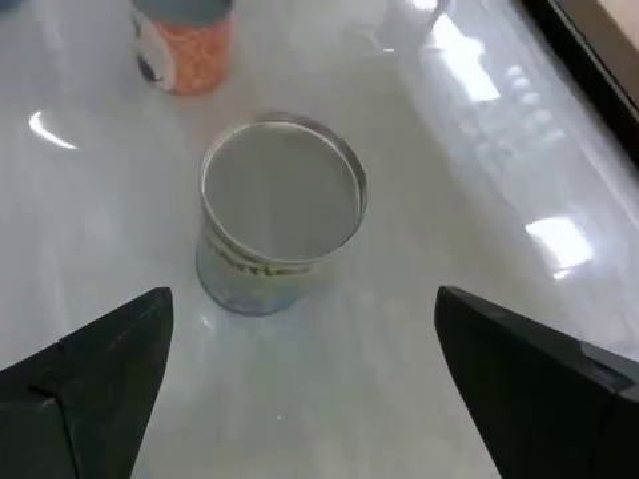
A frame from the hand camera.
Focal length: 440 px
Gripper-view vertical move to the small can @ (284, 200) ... up
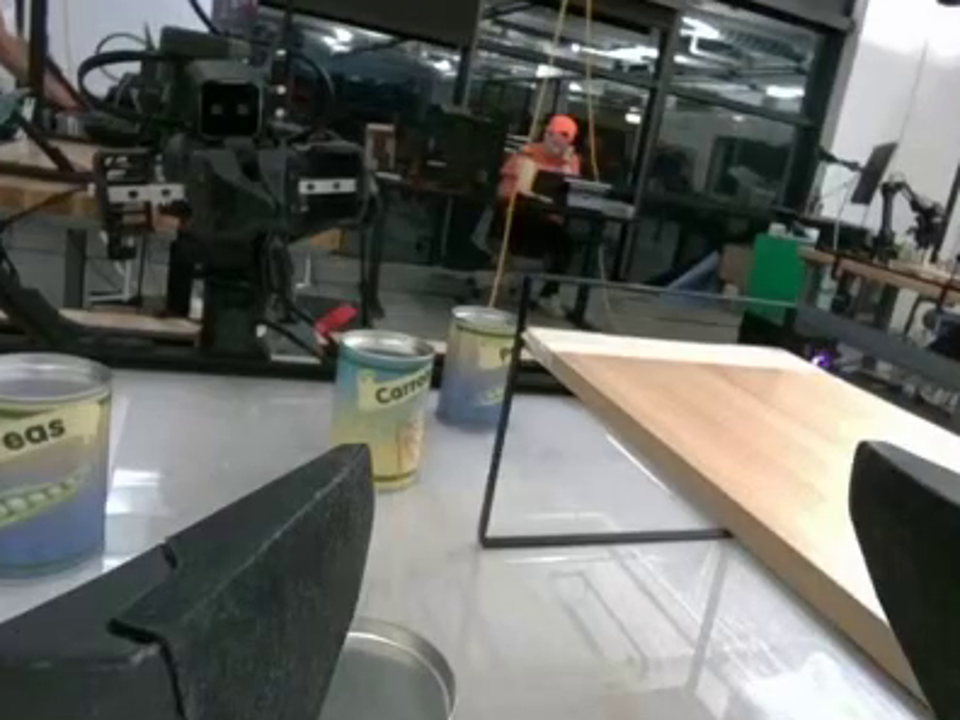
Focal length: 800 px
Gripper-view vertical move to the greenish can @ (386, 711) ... down
